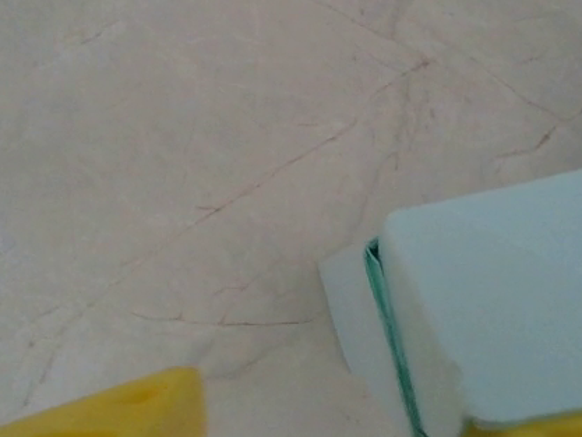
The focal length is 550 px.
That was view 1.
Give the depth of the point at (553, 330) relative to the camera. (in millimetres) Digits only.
83
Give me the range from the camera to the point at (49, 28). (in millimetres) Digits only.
205
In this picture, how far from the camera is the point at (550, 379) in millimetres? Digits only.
78
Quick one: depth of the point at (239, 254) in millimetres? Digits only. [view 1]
196
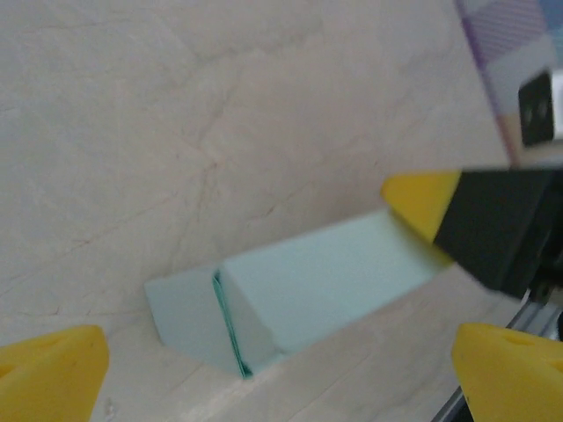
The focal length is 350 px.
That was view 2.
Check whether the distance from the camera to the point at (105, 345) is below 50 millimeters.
no
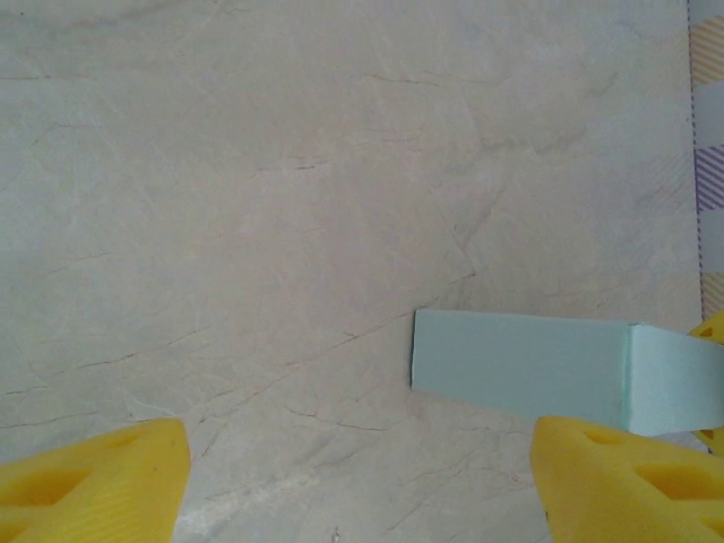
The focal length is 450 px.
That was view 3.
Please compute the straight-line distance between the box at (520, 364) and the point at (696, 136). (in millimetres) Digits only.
648
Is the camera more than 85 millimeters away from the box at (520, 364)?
yes
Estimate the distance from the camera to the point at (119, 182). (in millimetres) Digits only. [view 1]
199
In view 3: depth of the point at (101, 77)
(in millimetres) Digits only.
145
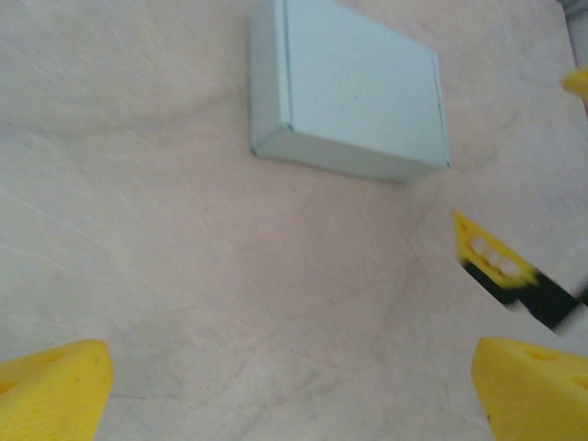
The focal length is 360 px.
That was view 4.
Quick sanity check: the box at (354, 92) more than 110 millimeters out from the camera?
yes
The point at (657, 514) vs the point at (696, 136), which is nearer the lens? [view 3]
point at (657, 514)
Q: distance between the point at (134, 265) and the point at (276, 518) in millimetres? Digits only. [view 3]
116
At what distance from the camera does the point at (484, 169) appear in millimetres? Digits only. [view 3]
278
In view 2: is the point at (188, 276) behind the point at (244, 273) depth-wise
yes
